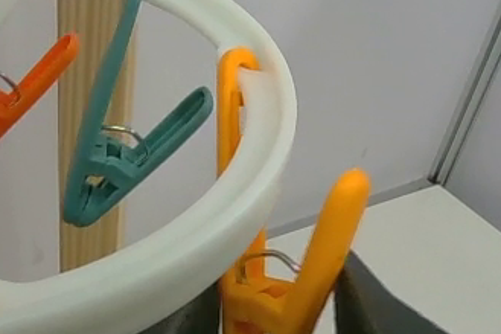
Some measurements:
(1) Robot, is the orange clip near column 265, row 305 under 11 millimeters from your finger tips? Format: JSON
Solution: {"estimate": false}
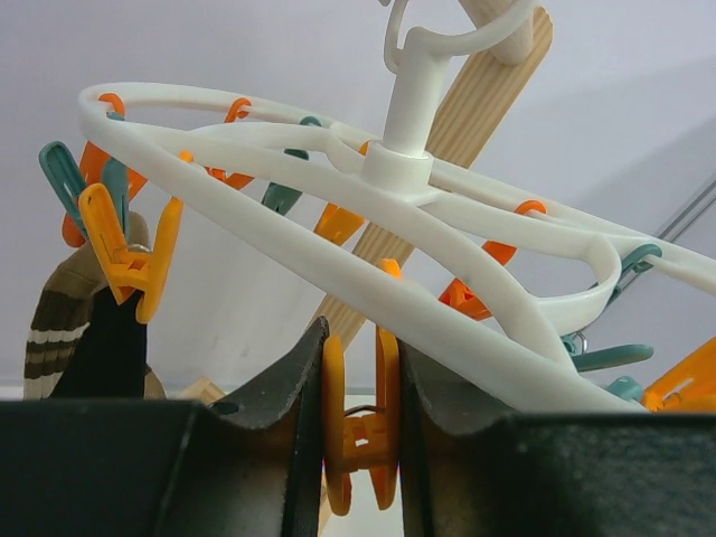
(2) Robot, is the orange clip near column 359, row 442 under 36 millimeters from your finger tips? Format: JSON
Solution: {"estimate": false}
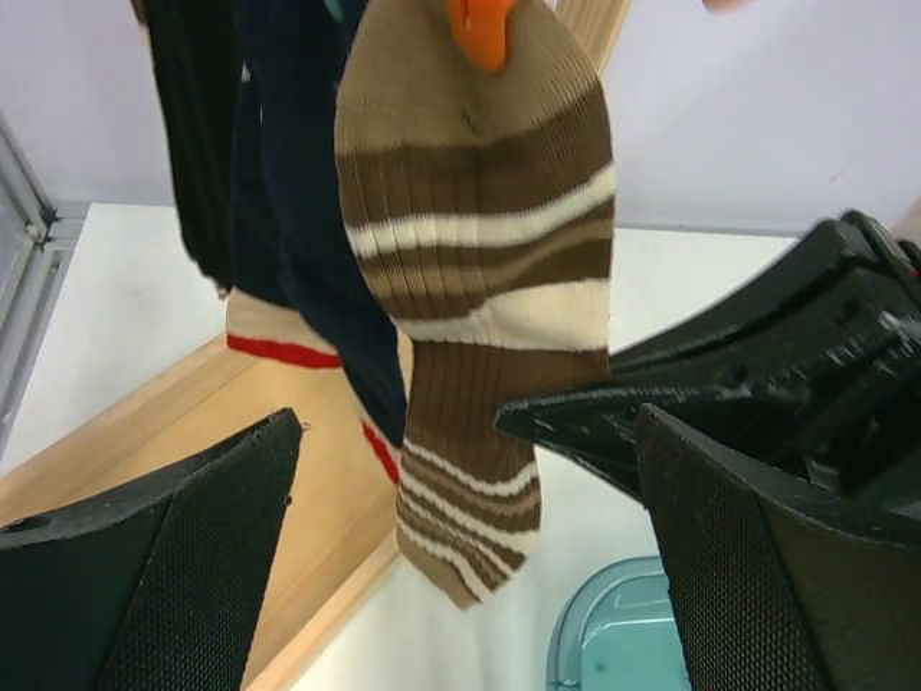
(3) Robot, is the brown striped sock near column 478, row 173 under 30 millimeters from your finger tips? Format: JSON
Solution: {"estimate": false}
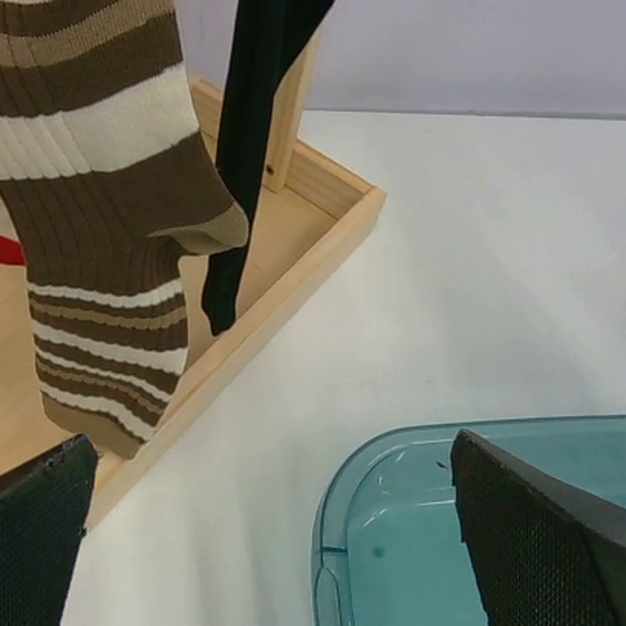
(4) Robot, is the brown-tan-white striped sock near column 68, row 91 under 200 millimeters from your finger tips? Format: JSON
Solution: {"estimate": true}
